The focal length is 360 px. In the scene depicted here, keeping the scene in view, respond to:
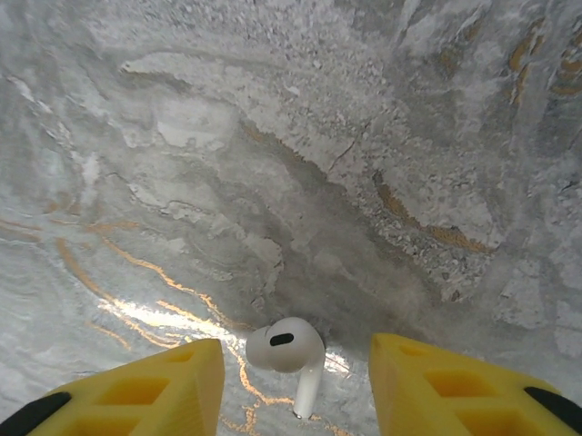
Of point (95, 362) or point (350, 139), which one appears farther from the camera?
point (95, 362)

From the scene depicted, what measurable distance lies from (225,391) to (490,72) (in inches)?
4.87

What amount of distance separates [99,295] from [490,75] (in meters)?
0.135

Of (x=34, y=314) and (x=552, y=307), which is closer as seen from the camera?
(x=552, y=307)

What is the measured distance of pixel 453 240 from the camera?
0.329 feet

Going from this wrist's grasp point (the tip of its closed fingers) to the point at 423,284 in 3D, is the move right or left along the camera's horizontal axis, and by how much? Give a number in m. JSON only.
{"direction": "right", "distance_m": 0.037}

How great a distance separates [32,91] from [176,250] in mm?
67

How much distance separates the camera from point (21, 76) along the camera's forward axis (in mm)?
109

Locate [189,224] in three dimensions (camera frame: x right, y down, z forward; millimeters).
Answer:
(-32, 2, 110)

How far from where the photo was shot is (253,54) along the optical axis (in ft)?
0.326

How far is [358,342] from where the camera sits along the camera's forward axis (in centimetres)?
10.9

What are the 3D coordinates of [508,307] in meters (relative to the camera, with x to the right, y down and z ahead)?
(0.062, 0.026, 0.101)

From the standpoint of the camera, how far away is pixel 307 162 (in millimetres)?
102

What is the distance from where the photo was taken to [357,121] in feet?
0.323

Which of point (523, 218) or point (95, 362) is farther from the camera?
point (95, 362)

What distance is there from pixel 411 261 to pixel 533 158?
4.2 cm

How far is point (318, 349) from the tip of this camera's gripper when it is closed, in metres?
0.015

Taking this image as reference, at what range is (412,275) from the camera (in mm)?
103

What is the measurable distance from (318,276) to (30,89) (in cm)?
10.7

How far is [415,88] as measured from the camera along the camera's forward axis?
3.75 inches

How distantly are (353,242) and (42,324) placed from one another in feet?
0.363

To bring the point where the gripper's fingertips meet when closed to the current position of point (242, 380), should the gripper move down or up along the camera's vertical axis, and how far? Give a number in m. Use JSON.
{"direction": "down", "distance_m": 0.018}

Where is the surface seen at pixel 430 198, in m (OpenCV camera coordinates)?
(0.039, -0.006, 0.099)

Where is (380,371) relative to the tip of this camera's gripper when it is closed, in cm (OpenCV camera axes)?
(2.0, 0.1, -1.0)

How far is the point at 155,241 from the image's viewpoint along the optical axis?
0.368 ft
